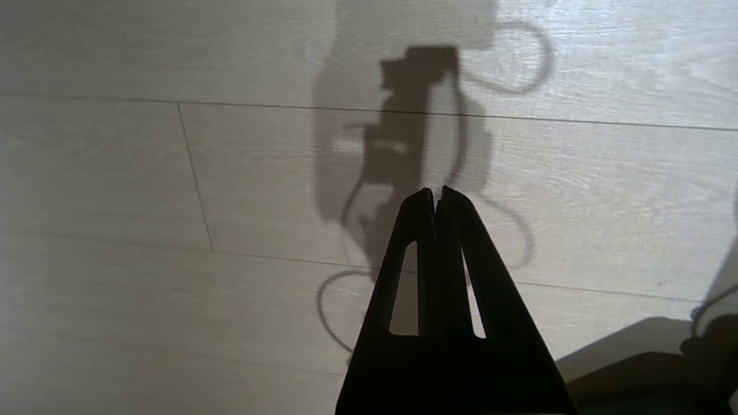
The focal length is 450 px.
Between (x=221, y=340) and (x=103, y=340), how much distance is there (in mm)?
219

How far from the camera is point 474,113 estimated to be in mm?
439

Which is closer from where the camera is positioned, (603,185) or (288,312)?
(603,185)

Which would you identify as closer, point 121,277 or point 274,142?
point 274,142

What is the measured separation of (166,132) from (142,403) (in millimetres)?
530

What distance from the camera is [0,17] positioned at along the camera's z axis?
1.692 ft

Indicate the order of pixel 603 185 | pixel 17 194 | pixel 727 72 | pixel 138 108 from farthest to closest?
1. pixel 17 194
2. pixel 138 108
3. pixel 603 185
4. pixel 727 72

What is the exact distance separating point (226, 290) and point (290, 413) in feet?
0.80

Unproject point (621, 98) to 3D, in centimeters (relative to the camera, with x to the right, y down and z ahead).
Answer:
(23.2, -10.0, 40.0)

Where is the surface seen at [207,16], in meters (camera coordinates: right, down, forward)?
(-0.157, -0.188, 0.458)

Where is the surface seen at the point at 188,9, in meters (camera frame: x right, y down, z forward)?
(-0.176, -0.195, 0.460)

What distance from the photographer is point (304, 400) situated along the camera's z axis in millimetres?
697

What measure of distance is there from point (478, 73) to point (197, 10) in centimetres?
28.1

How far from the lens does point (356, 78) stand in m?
0.45

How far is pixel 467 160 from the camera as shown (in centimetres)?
46.2

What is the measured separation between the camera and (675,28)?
36.6 centimetres

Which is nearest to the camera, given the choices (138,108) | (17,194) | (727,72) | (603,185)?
(727,72)

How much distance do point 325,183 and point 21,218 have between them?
0.46 metres

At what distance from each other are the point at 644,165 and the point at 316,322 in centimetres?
43.6

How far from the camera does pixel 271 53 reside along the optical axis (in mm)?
460

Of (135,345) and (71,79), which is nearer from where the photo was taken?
(71,79)

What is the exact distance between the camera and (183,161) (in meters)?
0.54

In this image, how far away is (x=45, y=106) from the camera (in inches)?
21.91
